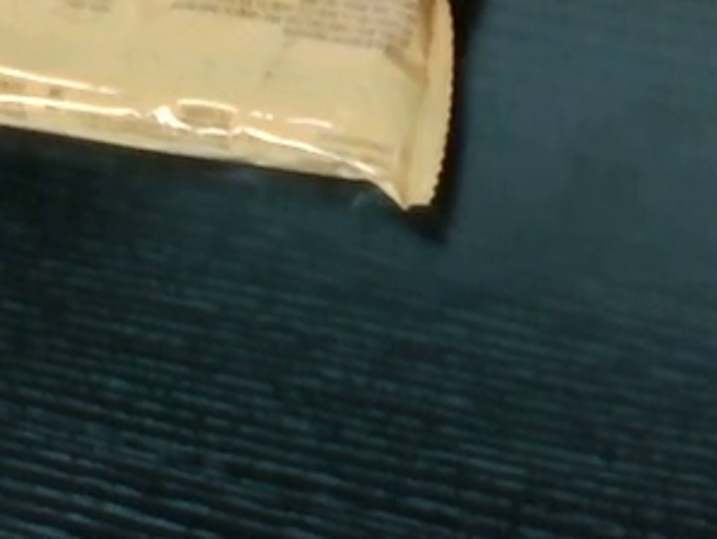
### What is the distance between the camera and point (368, 313)?
Approximately 13.3 inches.

### What is the distance between the camera and point (660, 93)?
Approximately 13.4 inches.

### What is the distance between the camera and point (551, 424)?
Approximately 12.7 inches.

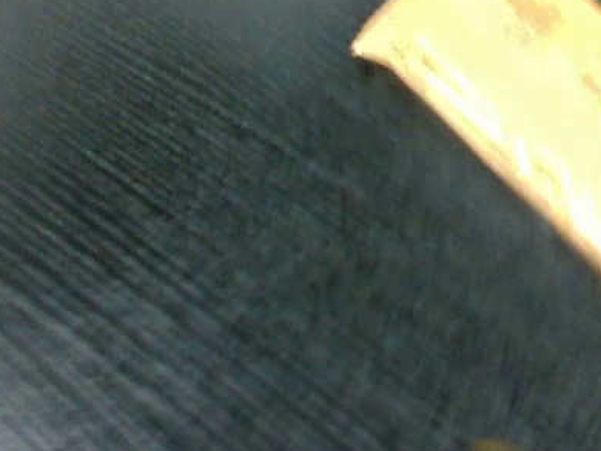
### What is the distance between the camera and point (506, 324)?
Approximately 11.1 inches.

### What is the distance between the camera and point (349, 50)?
Approximately 12.5 inches.

### What is the distance between the camera and point (427, 88)?
Approximately 11.9 inches.

